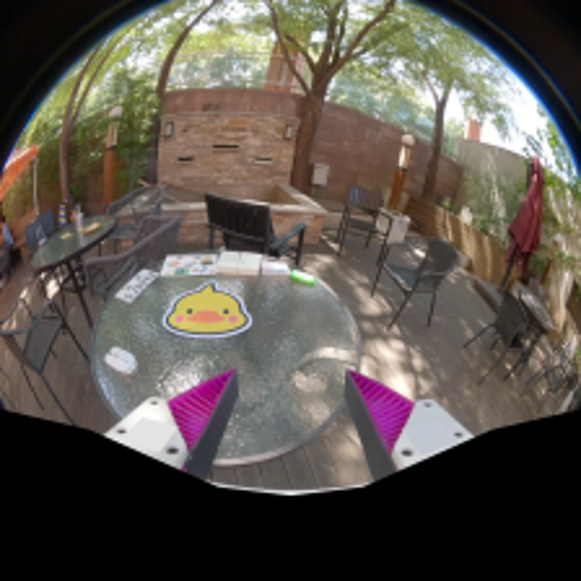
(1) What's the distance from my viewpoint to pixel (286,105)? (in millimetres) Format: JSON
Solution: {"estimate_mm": 3176}
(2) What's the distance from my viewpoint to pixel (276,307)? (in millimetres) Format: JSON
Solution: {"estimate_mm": 665}
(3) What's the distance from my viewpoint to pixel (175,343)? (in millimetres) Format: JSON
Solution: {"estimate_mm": 489}
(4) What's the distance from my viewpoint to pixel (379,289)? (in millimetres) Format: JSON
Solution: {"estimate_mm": 2301}
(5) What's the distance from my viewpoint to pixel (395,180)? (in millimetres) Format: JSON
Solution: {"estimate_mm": 3600}
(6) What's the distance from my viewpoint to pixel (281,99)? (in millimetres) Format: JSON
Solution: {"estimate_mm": 3082}
